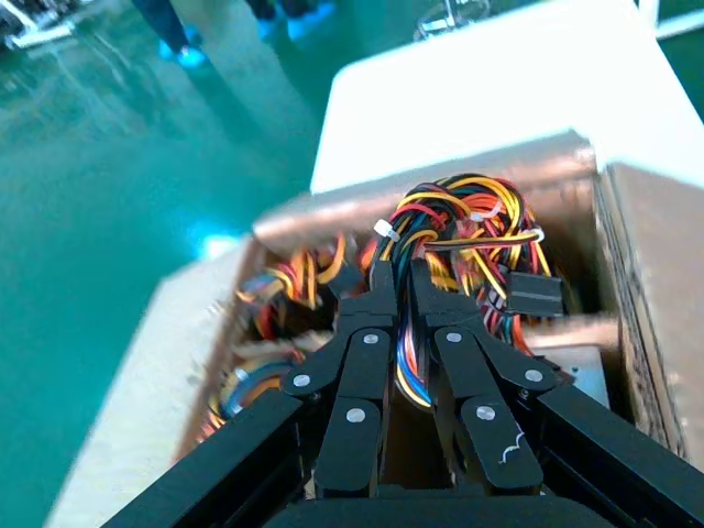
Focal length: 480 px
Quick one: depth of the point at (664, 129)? About 0.622 m.
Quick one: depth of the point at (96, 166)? About 2.744 m.
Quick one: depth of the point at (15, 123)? About 3.595 m.
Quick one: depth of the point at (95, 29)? About 4.436 m.
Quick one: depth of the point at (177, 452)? About 0.284 m.
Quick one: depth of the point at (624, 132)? About 0.648 m.
